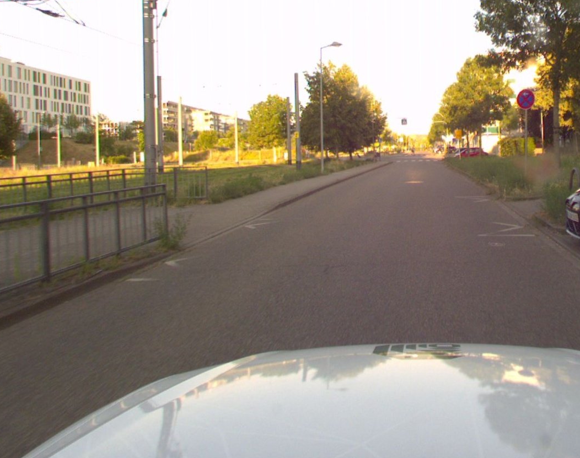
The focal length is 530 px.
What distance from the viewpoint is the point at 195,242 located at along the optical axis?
10.0m

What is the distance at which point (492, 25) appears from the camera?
52.5 ft

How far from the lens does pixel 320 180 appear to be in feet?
82.9

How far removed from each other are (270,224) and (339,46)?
2042 centimetres

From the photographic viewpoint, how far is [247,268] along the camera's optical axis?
7.49 meters

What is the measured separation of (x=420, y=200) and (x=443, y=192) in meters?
2.87

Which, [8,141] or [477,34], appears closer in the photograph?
[477,34]

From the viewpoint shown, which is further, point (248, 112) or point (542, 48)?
point (248, 112)

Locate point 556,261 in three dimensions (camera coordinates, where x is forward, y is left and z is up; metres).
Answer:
(6.48, -3.41, -0.46)

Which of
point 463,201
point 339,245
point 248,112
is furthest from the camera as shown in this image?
point 248,112

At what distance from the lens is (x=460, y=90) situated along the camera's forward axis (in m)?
39.7

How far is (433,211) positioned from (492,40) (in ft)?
28.8

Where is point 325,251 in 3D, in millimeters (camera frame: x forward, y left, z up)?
(8183, -581, -313)

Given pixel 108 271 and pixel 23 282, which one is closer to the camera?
pixel 23 282

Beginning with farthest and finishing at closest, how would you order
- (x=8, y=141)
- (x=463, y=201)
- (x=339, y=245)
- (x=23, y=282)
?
1. (x=8, y=141)
2. (x=463, y=201)
3. (x=339, y=245)
4. (x=23, y=282)

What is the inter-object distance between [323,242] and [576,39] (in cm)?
1194

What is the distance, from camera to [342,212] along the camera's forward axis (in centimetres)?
1276

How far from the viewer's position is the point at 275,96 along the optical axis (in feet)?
214

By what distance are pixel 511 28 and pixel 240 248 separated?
456 inches

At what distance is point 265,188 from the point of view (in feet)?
65.5

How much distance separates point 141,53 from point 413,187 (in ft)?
31.6

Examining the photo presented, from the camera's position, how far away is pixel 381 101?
6091 cm

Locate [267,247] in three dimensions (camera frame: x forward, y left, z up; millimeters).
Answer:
(8893, 288, -270)
